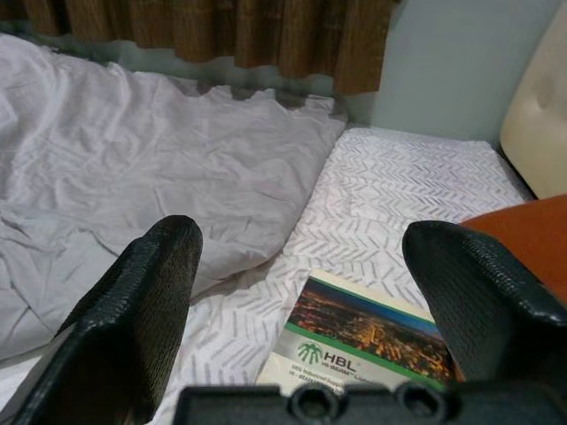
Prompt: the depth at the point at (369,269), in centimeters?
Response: 52.4 cm

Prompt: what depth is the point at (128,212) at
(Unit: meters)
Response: 0.546 m

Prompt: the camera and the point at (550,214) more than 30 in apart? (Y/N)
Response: N

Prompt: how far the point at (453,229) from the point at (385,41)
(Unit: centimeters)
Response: 91.7 cm

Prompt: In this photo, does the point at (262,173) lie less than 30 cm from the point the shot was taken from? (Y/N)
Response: N

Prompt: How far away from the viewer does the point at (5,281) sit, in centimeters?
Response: 37.3 cm

